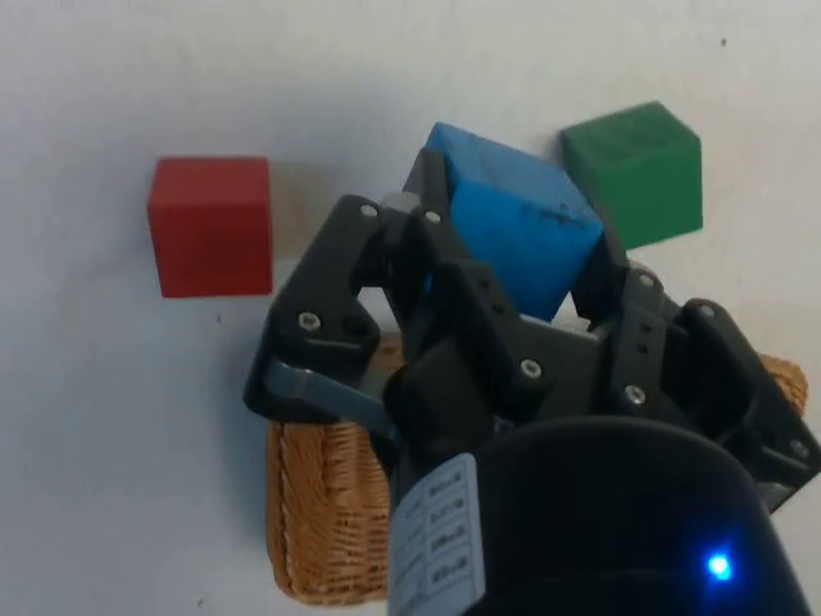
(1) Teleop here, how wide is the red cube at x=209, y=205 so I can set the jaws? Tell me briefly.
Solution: Roughly 5.0 cm.
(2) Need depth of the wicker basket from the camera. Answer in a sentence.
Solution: That's 49.9 cm.
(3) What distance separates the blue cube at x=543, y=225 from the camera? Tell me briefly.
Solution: 20.6 cm.
